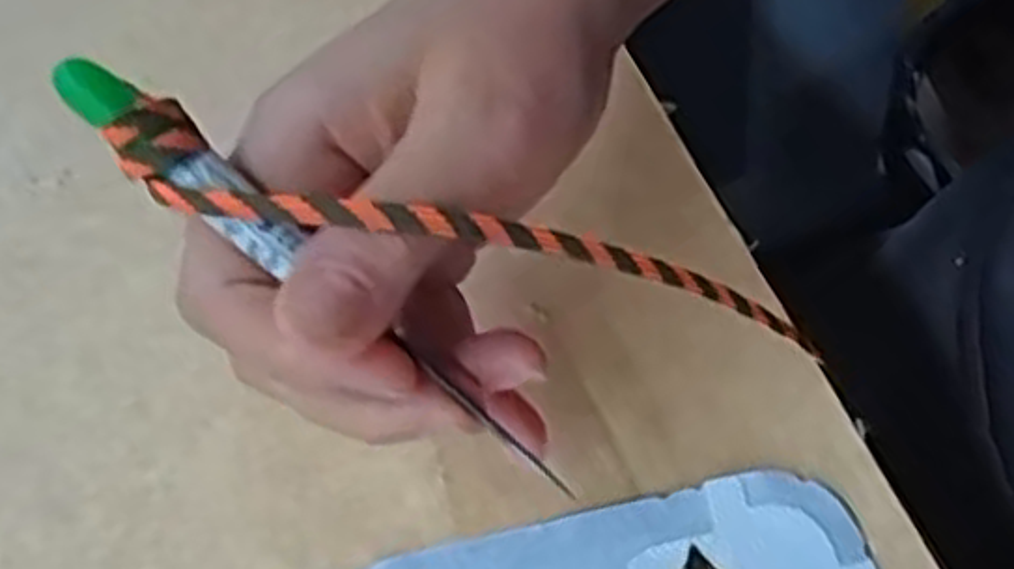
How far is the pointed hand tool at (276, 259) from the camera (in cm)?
21.7
